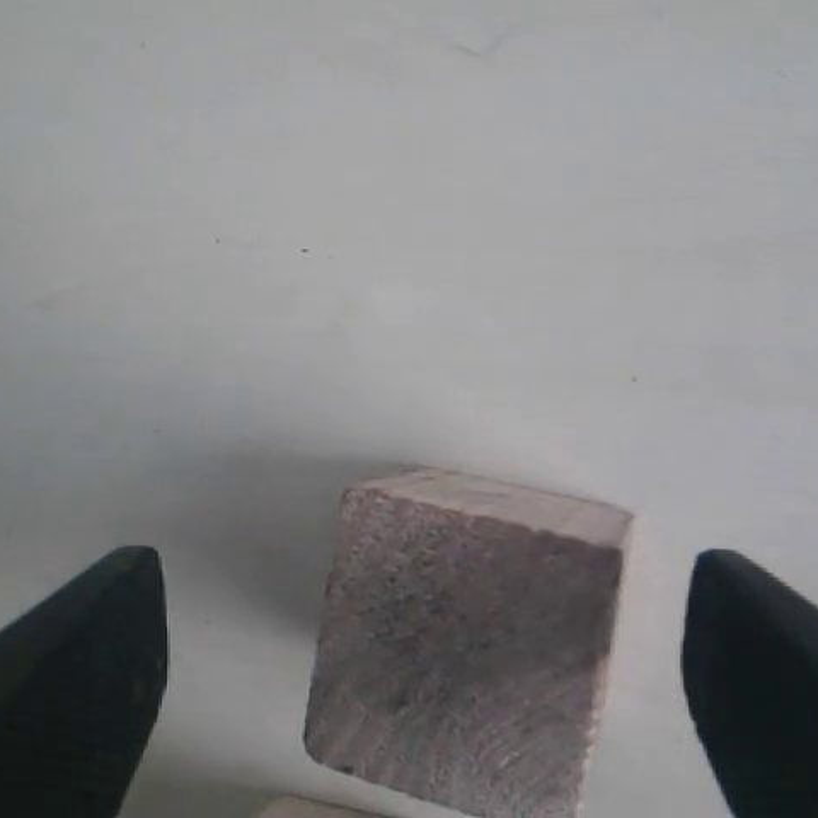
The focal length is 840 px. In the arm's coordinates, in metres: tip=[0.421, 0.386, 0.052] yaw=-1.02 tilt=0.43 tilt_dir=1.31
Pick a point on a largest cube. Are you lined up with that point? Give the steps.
Largest cube: pixel (457, 691)
Where the gripper would land: (453, 562)
Error right in the image ≈ 0.001 m
Error up in the image ≈ -0.021 m
Image right, in the arm's axes = (cos(yaw), sin(yaw)) = (cos(-1.02), sin(-1.02)) = (0.523, -0.852)
Image up, in the arm's axes = (-sin(yaw), cos(yaw)) = (0.852, 0.523)
Move = error right × image right + error up × image up = 0.001 × (0.523, -0.852) + (-0.021) × (0.852, 0.523) = (-0.017, -0.012) m
New position = tip + move = (0.421, 0.386) + (-0.017, -0.012) = (0.404, 0.374) m
Length of the move = √((-0.017)² + (-0.012)²) = 0.021 m
Lined up (within 0.02 m)? 0.021 ≥ 0.02, so no
